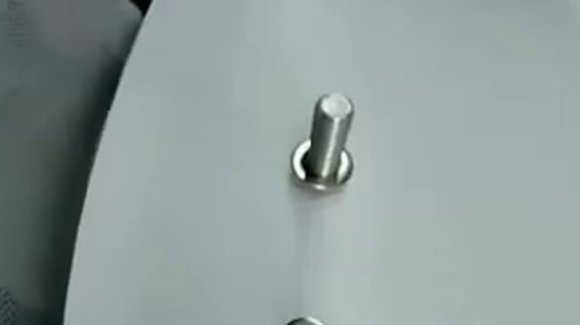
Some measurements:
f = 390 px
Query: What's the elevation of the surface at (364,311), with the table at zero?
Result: 0.000m.
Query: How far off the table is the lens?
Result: 0.208m.
